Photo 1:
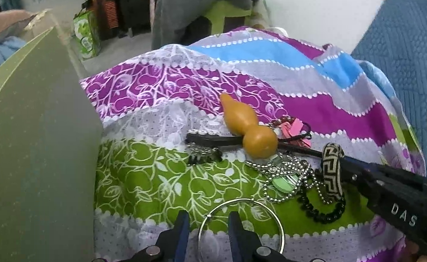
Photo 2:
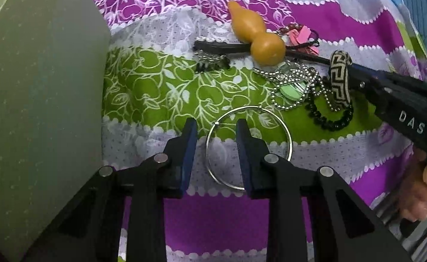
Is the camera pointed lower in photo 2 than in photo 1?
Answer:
Yes.
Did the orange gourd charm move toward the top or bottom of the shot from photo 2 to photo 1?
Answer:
Bottom.
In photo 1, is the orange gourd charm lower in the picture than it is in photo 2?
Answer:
Yes.
